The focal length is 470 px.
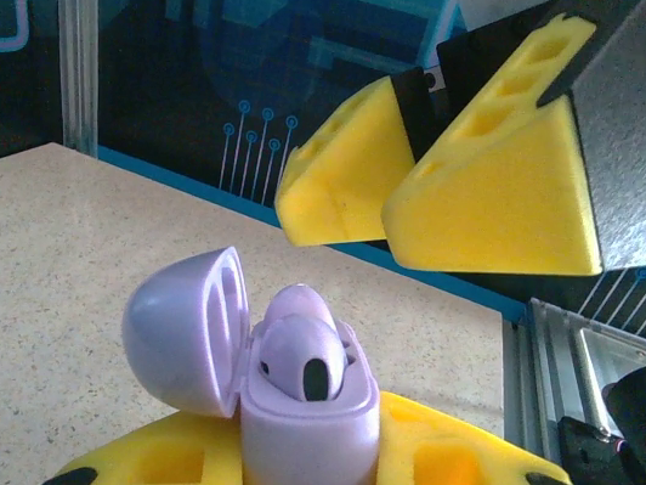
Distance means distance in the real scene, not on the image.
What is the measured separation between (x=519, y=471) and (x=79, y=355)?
1.327 ft

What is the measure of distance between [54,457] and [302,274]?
12.81 inches

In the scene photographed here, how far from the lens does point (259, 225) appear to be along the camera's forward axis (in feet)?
2.123

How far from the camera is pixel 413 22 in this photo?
1.829ft

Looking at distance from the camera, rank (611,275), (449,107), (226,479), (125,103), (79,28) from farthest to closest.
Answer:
(125,103), (79,28), (611,275), (449,107), (226,479)

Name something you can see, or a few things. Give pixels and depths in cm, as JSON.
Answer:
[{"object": "lavender charging case", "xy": [309, 441], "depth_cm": 5.9}]

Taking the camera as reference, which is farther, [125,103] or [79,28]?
[125,103]

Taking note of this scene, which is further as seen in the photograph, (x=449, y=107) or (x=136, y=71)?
(x=136, y=71)

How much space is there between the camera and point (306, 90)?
628 millimetres

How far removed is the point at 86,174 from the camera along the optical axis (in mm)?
657

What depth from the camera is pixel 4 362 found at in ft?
1.189

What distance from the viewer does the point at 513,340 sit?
0.585m

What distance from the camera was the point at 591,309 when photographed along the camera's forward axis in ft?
2.050

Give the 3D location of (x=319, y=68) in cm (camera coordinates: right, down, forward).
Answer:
(-0.4, -22.4, 61.1)

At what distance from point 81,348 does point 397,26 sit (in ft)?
1.595

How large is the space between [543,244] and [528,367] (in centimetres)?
51.0

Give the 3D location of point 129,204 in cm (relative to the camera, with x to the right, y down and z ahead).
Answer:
(-25.6, -5.0, 61.3)

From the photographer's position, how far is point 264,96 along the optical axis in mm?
649
